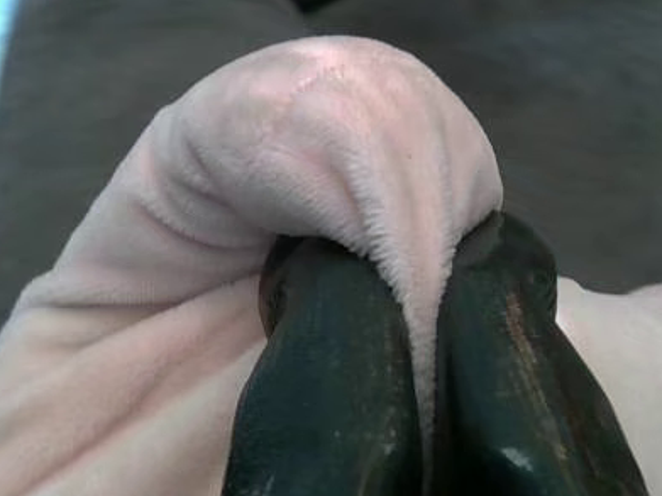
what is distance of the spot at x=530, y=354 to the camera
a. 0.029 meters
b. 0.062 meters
b
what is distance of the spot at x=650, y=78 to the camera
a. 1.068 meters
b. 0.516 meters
b
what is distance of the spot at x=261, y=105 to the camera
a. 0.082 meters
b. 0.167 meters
a
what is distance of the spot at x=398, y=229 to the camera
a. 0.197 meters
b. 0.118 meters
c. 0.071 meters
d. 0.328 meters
c
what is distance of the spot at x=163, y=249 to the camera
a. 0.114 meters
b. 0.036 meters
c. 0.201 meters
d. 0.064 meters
a
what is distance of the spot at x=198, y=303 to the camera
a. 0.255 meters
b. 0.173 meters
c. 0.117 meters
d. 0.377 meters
c
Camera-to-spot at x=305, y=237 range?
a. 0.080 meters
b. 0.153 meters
a
